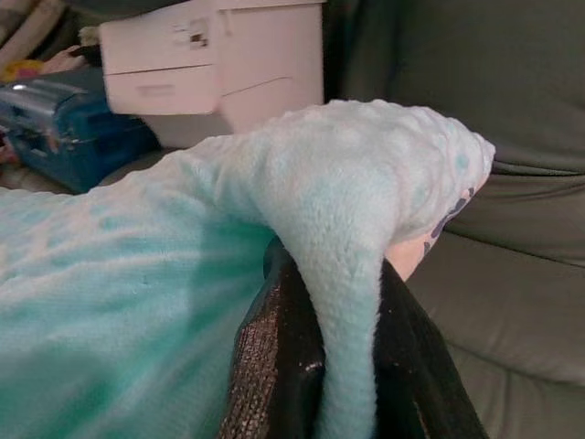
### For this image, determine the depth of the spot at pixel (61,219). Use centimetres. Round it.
Close to 15 cm.

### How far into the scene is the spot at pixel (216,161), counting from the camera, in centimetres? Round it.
It's about 12 cm away.

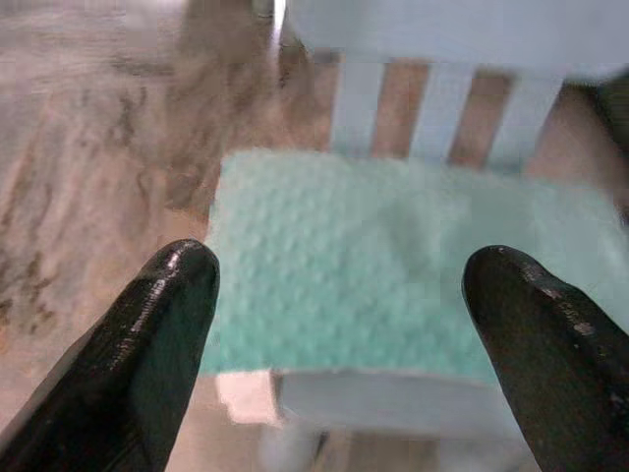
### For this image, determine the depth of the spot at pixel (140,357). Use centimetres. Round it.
Close to 6 cm.

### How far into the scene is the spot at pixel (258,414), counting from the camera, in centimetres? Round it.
It's about 35 cm away.

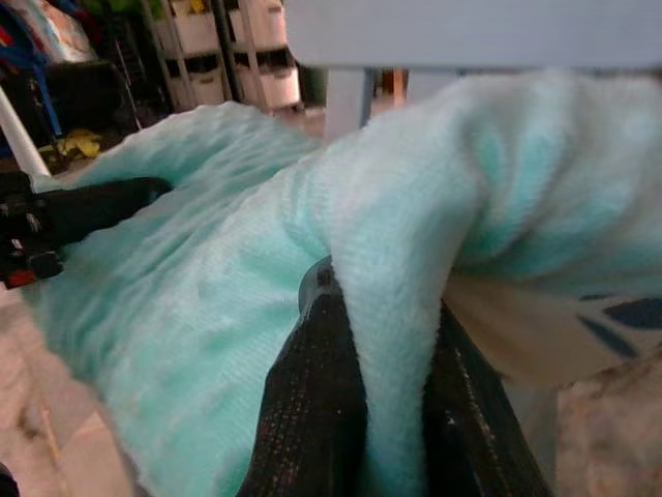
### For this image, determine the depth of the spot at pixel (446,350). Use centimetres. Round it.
Close to 6 cm.

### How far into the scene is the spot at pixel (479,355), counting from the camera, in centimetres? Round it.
It's about 7 cm away.

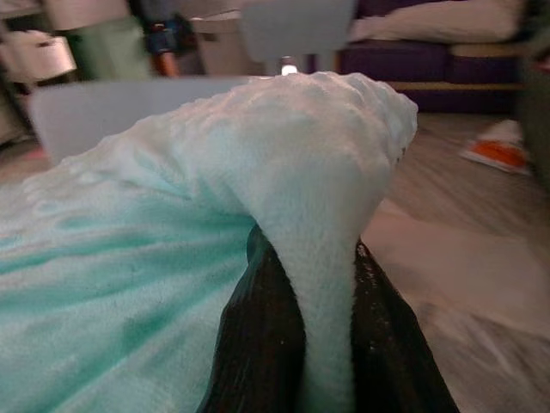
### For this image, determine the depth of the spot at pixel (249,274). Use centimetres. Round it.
Close to 7 cm.

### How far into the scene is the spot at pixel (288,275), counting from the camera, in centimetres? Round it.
It's about 6 cm away.

